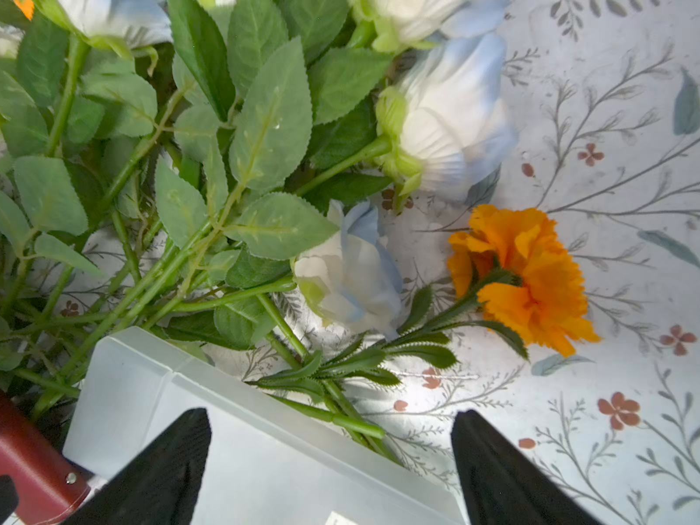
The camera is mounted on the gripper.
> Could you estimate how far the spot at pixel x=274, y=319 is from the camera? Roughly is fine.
18 cm
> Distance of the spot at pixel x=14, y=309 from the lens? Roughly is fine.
20 cm
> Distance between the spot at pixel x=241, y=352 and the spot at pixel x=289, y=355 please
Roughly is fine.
4 cm
